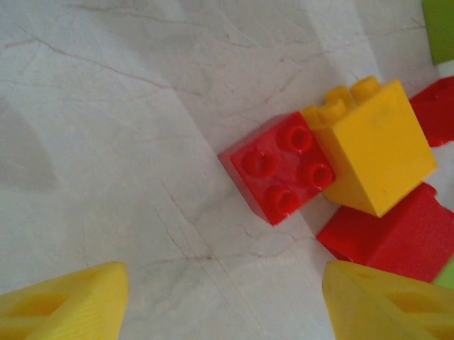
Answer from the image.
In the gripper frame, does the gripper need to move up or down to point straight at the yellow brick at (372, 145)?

up

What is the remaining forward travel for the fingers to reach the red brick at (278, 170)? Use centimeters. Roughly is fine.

2 cm

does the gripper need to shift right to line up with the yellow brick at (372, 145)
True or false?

true

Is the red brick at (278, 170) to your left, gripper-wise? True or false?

false

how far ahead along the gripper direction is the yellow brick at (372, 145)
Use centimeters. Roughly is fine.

2 cm

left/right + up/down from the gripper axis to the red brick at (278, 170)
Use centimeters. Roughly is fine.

2 cm to the right, 3 cm up

